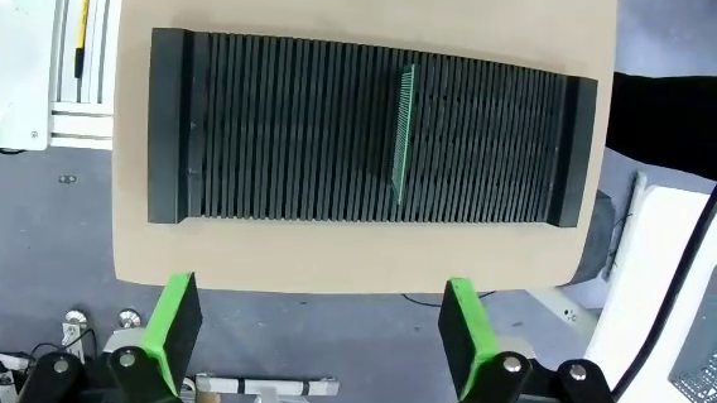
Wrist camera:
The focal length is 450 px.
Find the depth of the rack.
approximately 17.0 inches
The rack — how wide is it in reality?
approximately 7.0 inches
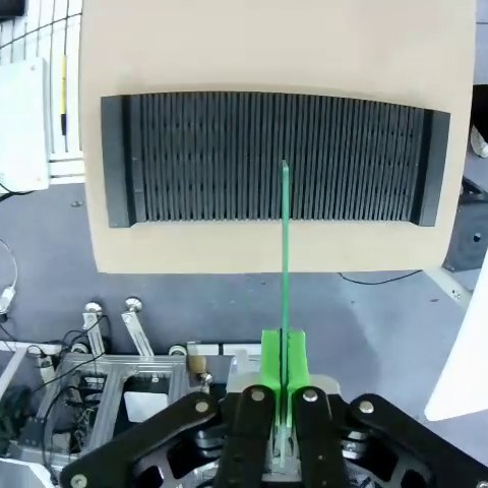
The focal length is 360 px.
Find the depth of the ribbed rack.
approximately 18.4 inches
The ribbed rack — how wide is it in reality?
approximately 7.0 inches
